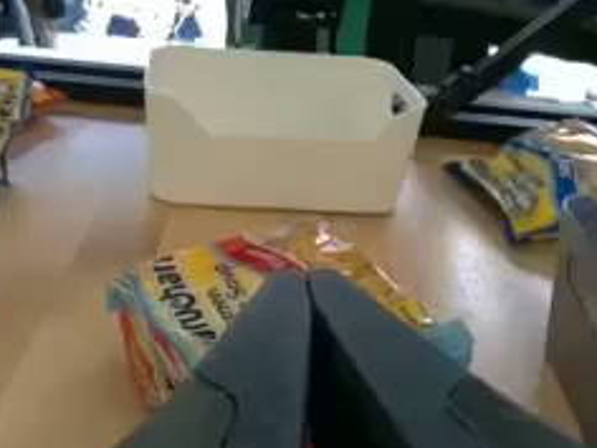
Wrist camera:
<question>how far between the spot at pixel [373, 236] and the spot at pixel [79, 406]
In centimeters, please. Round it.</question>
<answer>I'd say 26 centimeters.</answer>
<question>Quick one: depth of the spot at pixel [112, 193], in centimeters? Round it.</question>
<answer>About 57 centimeters.</answer>
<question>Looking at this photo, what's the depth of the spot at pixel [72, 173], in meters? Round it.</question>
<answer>Around 0.59 meters.</answer>
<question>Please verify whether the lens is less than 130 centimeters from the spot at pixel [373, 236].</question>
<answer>yes</answer>
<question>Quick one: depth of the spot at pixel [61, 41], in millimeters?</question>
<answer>3210 millimeters from the camera.</answer>
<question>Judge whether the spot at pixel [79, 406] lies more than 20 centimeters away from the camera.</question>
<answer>yes</answer>
